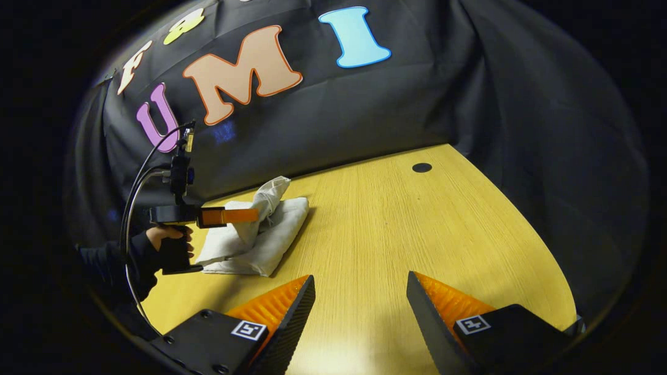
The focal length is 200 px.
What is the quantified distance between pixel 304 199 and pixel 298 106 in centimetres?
33.6

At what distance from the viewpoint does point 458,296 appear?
8.8cm

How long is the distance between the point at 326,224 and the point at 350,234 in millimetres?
76

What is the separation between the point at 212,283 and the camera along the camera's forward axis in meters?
0.36

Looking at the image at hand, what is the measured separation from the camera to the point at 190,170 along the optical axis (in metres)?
0.28

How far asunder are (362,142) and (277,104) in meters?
0.32

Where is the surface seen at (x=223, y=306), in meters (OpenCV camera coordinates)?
(-0.244, 0.275, 0.293)

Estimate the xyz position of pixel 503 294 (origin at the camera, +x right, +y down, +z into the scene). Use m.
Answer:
(0.225, 0.165, 0.151)

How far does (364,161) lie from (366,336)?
22.89 inches

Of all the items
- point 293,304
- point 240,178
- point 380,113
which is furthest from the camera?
point 240,178

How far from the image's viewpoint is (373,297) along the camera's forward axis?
9.50 inches

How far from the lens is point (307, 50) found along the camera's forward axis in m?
0.46

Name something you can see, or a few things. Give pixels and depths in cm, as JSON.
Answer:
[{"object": "trousers", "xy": [270, 240], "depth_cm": 39.5}]

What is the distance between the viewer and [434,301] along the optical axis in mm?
91

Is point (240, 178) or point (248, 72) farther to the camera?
point (240, 178)

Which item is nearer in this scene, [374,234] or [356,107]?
[374,234]

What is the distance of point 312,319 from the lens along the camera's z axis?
0.775 ft

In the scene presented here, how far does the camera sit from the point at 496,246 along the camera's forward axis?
0.23 meters
